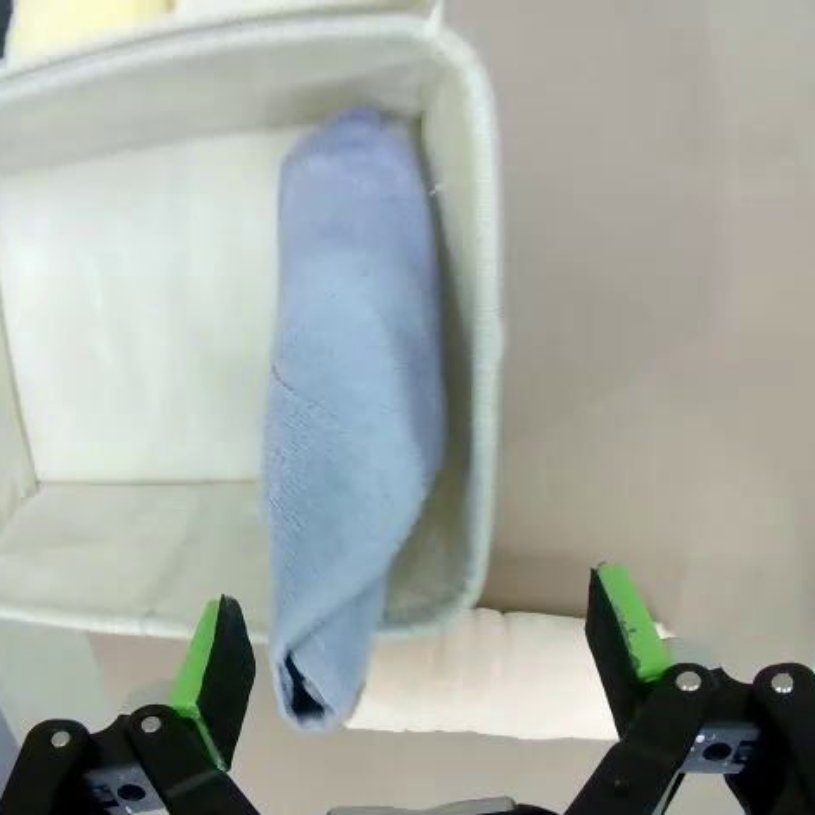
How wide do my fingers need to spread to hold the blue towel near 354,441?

2.7 in

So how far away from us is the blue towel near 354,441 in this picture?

8.6 in

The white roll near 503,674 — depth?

13.0 in

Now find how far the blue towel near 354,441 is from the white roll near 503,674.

7.7 in

